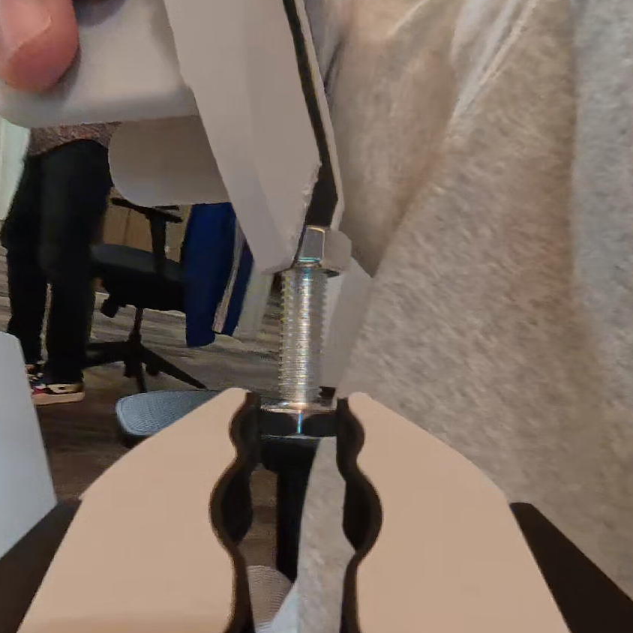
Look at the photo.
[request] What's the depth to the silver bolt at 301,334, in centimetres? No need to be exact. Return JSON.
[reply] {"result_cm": 12}
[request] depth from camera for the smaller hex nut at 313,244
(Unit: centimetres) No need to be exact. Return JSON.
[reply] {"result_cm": 13}
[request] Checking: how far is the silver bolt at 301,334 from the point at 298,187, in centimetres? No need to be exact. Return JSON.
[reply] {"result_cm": 3}
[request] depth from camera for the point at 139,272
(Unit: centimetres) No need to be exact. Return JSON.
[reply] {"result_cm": 228}
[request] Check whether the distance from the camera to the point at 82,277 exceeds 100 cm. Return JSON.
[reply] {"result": true}
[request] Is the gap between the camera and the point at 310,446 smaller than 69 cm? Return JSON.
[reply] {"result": true}
